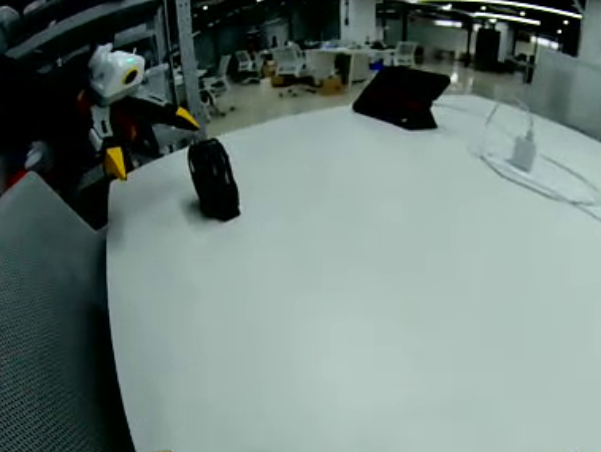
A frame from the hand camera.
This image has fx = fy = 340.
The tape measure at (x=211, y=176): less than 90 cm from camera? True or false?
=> true
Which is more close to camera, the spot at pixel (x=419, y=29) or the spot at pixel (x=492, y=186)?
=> the spot at pixel (x=492, y=186)
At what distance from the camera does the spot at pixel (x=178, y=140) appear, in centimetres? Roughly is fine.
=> ~125 cm
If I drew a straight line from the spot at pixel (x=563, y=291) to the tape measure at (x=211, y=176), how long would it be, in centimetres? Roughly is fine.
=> ~40 cm
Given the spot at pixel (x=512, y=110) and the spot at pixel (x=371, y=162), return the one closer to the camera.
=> the spot at pixel (x=371, y=162)
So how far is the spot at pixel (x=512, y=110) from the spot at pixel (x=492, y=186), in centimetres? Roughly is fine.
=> ~59 cm
